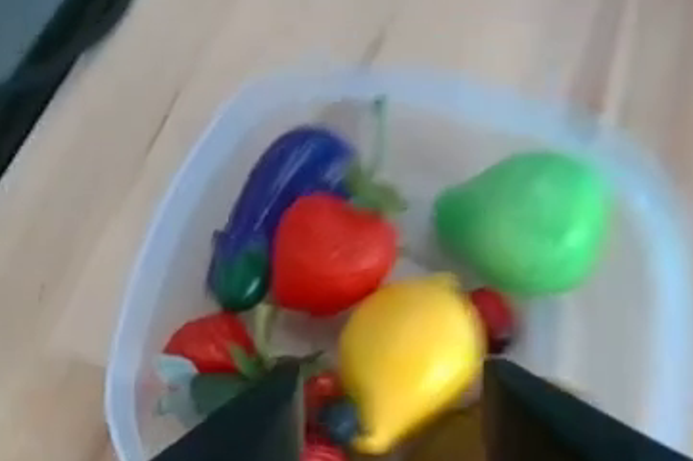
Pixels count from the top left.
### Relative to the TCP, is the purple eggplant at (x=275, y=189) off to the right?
no

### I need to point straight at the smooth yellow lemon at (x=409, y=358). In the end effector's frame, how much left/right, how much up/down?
To center the smooth yellow lemon at (x=409, y=358) on the tool axis, the gripper moves 1 centimetre right and 3 centimetres down.

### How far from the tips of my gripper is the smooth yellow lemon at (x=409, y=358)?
Around 7 centimetres to the smooth yellow lemon at (x=409, y=358).

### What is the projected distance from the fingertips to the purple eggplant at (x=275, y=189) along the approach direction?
Approximately 11 centimetres.

